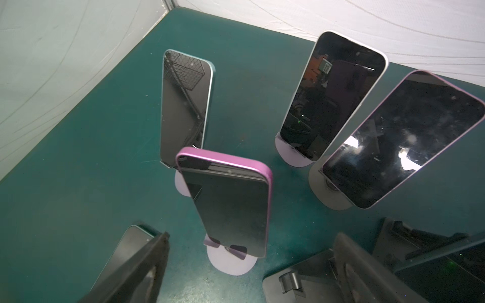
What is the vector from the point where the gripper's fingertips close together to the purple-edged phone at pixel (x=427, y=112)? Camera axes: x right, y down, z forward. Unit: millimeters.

[179, -82, 77]

